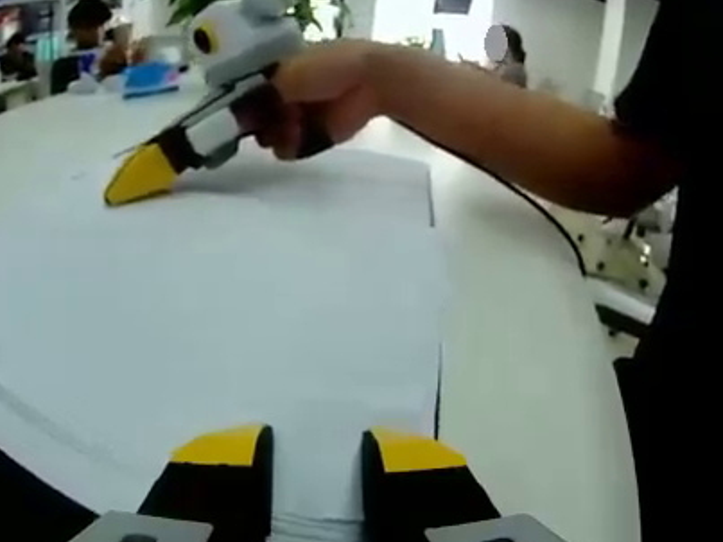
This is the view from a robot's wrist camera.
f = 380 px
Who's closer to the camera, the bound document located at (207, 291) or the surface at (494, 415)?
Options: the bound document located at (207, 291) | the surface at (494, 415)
the surface at (494, 415)
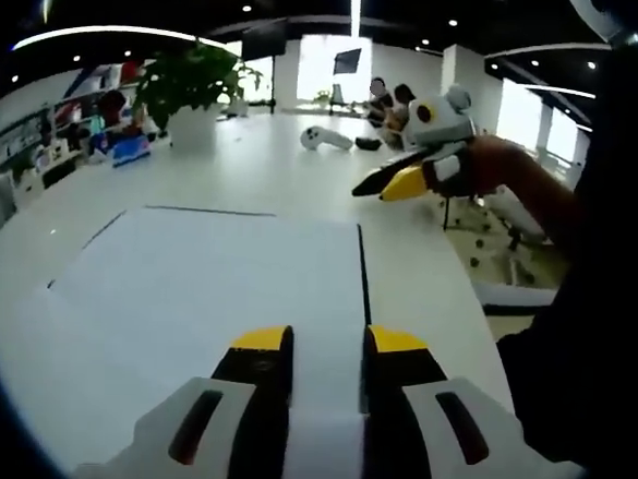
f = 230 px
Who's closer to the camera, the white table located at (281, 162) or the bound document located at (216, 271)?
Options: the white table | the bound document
the bound document
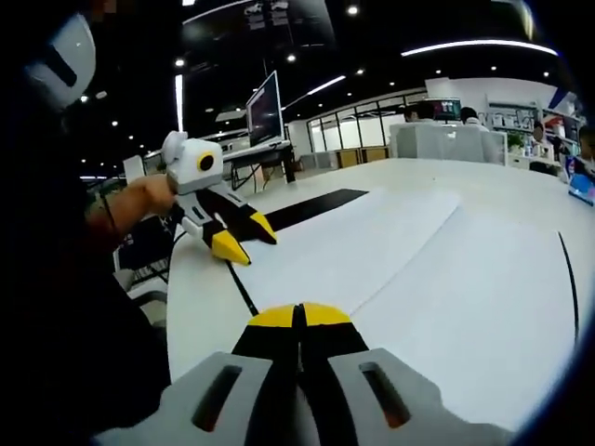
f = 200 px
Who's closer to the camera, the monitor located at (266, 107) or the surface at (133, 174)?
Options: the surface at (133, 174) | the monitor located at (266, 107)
the monitor located at (266, 107)
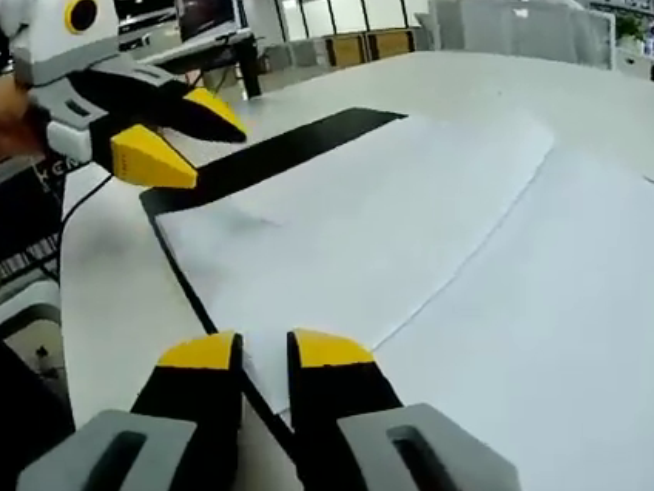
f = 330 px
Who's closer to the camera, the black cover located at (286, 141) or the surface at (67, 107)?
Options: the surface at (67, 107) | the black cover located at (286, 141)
the surface at (67, 107)
